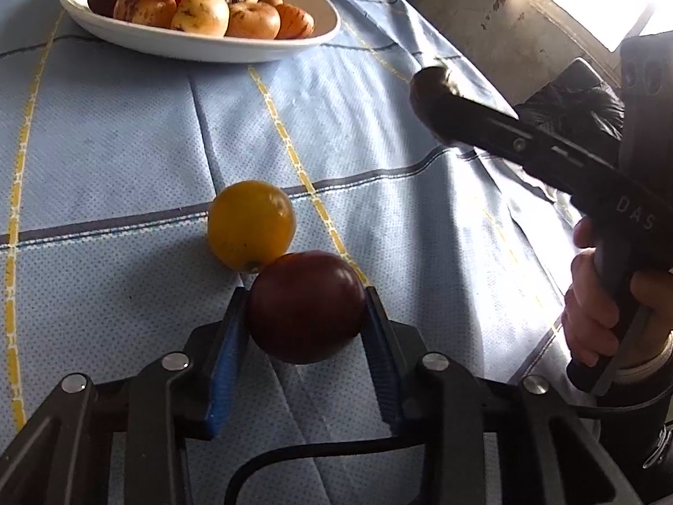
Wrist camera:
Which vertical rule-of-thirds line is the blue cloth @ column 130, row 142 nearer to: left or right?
Left

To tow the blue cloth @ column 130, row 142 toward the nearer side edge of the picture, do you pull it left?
Yes

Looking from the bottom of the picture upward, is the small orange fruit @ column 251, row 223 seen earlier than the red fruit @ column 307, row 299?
No

